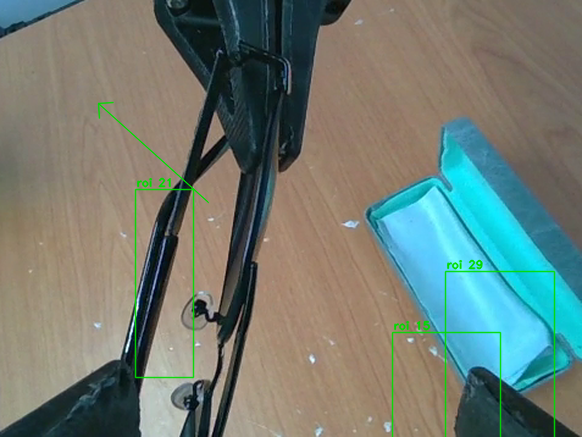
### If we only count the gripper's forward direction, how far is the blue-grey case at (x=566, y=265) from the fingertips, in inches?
5.8 inches along the approach axis.

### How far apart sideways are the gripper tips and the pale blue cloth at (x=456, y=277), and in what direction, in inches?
Probably 4.5 inches to the right.

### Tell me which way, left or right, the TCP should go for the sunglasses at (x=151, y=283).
Left, judging by the image.

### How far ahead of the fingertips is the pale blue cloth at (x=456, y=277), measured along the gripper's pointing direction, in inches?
8.4 inches in the pointing direction.

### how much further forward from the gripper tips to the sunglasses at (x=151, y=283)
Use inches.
Roughly 0.9 inches.

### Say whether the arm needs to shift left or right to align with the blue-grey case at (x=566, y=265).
Pretty sure it's right.

